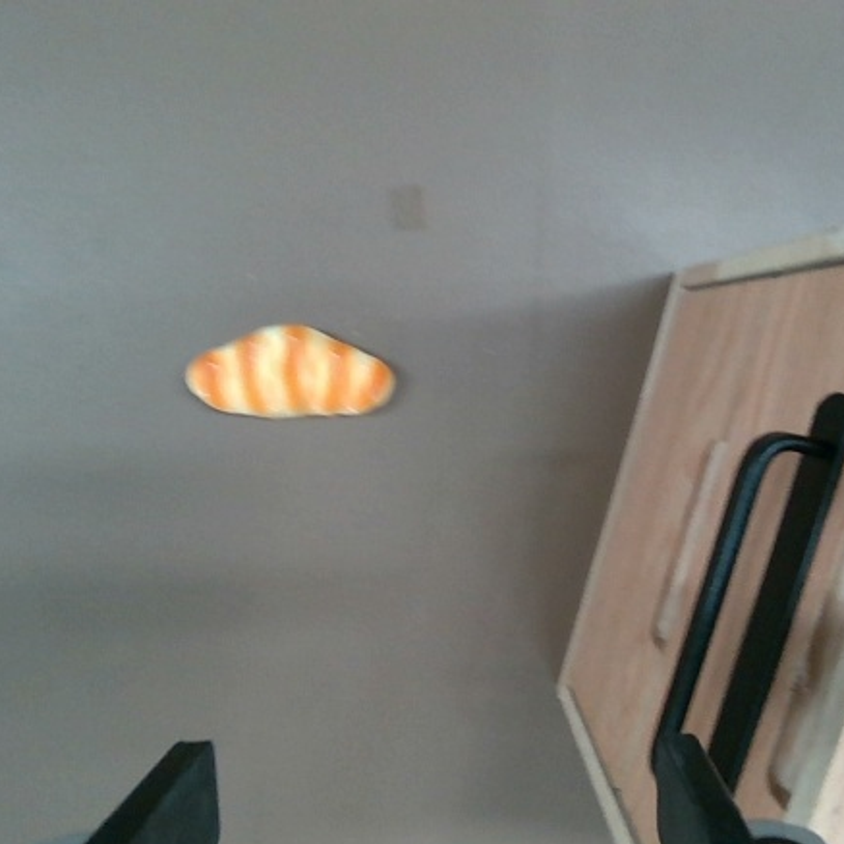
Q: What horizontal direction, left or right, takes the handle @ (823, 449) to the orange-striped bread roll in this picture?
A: left
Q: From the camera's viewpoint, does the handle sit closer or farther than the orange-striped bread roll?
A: closer
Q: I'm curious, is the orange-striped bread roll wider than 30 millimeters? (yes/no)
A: yes
